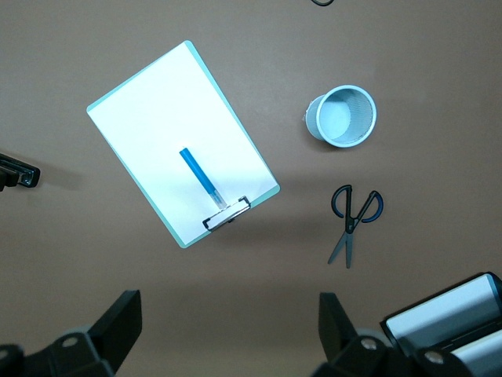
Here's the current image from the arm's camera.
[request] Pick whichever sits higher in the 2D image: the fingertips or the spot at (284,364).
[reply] The fingertips are higher in the 2D image.
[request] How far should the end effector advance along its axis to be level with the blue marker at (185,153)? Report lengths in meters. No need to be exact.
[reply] The blue marker at (185,153) is 0.39 m ahead.
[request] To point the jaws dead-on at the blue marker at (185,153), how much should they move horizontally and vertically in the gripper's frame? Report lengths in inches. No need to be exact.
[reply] Go 4 in to the left and 3 in up.
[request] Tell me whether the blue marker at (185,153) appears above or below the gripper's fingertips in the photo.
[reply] The blue marker at (185,153) appears above the gripper's fingertips in the photo.
